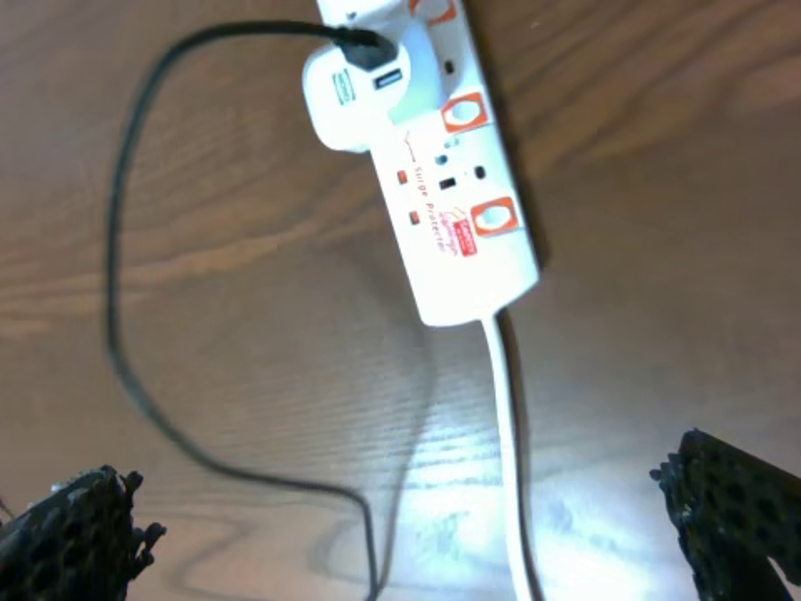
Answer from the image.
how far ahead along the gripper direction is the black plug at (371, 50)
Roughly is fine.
19 centimetres
